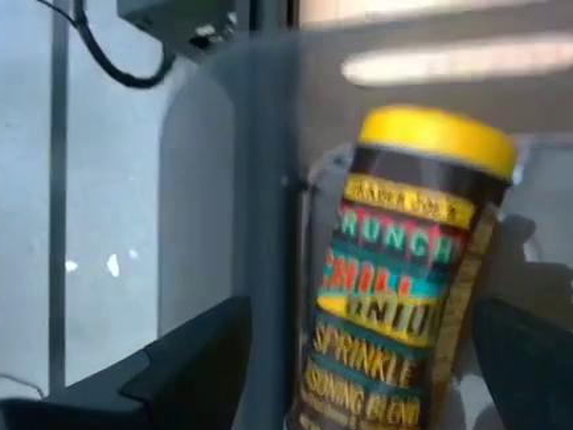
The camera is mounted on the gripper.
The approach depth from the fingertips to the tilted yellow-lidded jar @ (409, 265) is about 0.8 centimetres.
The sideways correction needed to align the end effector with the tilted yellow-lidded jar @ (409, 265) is 1.2 centimetres to the right.
